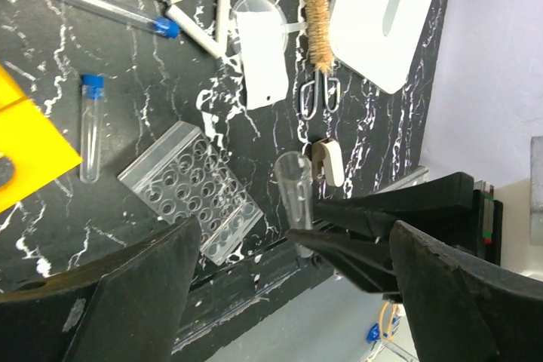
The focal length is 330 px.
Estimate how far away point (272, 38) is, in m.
0.345
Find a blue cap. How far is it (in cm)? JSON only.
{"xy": [166, 28], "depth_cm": 26.1}
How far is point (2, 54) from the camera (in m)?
0.205
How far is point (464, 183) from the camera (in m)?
0.185
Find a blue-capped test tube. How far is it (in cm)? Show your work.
Location: (93, 81)
Edge pixels: (91, 182), (92, 75)
Size in the image = sqrt((92 - 91)^2 + (182 - 75)^2) = 107 px
True size: about 8.3 cm
Distance from the camera = focal length * true size / size in the image = 330 * 8.3 / 107 = 25.6 cm
